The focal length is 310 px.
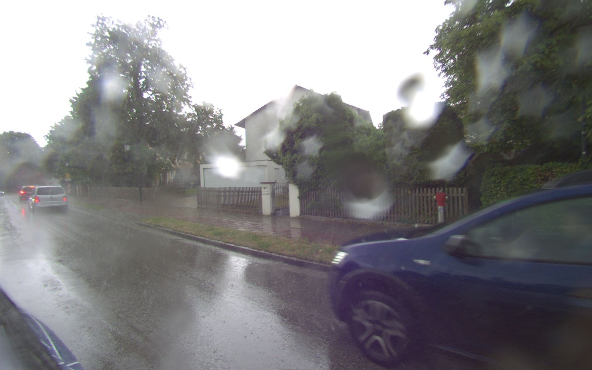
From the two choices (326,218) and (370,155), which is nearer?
(370,155)

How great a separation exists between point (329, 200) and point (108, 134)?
865 inches

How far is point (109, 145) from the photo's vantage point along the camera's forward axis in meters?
25.1

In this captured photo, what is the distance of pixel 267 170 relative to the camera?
76.9 feet

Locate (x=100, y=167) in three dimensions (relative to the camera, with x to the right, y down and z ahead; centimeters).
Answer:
(-1786, -153, 2883)

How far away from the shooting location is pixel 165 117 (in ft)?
98.4

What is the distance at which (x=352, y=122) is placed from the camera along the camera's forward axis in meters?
11.5

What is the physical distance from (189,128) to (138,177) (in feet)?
20.9

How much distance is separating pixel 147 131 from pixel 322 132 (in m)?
21.7

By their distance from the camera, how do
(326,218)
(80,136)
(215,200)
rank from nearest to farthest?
(326,218)
(215,200)
(80,136)

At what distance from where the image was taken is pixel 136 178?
90.2ft

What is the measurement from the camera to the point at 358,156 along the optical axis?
972 centimetres

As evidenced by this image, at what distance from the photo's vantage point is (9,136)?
74929mm

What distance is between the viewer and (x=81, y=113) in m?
27.9

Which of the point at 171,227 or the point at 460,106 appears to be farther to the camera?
the point at 171,227

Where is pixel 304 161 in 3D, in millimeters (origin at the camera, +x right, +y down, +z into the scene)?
(470, -773, 10979)

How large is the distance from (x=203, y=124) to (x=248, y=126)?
5075mm

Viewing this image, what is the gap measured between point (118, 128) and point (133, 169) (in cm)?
371

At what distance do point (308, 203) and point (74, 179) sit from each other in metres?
43.1

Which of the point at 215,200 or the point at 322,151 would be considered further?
the point at 215,200

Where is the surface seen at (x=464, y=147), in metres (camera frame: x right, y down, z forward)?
(4.50, -0.92, 7.98)

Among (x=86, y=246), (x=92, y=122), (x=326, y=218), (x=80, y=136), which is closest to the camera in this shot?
(x=86, y=246)

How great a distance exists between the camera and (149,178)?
27.9 meters
